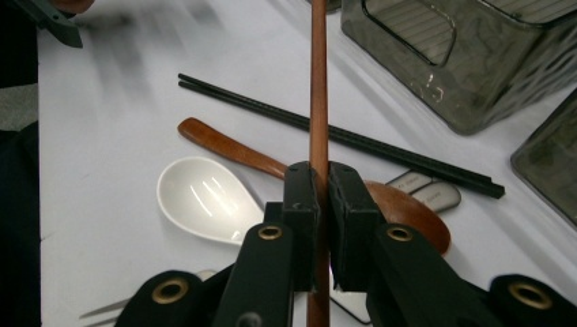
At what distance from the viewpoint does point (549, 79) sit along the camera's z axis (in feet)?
0.57

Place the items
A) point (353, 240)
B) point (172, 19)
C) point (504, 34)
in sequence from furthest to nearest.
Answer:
1. point (172, 19)
2. point (504, 34)
3. point (353, 240)

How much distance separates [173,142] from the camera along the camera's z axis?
21.4cm

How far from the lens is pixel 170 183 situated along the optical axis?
16.9 centimetres

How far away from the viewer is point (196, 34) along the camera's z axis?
11.32 inches

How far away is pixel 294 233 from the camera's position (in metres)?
0.07

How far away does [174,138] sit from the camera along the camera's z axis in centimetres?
21.6

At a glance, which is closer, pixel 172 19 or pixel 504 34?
pixel 504 34

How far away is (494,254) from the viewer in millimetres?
149

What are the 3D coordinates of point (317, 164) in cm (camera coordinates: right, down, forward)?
(1.0, 0.0, 9.9)

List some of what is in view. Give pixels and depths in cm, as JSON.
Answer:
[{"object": "brown wooden spoon", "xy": [225, 146], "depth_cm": 19.5}, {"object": "brown wooden chopstick", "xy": [317, 82], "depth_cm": 12.5}, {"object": "white spoon", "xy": [200, 198], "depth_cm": 17.0}]

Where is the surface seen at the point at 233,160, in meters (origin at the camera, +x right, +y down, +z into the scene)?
(-0.035, -0.002, 0.189)

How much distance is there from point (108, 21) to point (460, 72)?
1.145 ft

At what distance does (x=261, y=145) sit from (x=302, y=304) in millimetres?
105

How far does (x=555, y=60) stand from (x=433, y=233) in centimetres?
11.9

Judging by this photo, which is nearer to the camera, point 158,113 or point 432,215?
point 432,215

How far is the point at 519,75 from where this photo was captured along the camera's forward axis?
151 mm

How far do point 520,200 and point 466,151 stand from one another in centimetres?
3.9
